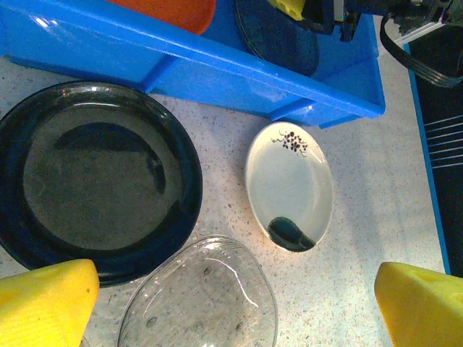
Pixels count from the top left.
**Is the target, the glossy black plate located at (x=94, y=177), left or right of where the fingers are?**
left

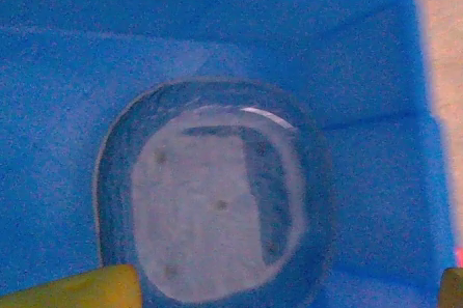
**Is the target, the plastic bin located at (x=45, y=27), left or right of where the fingers are?**
left

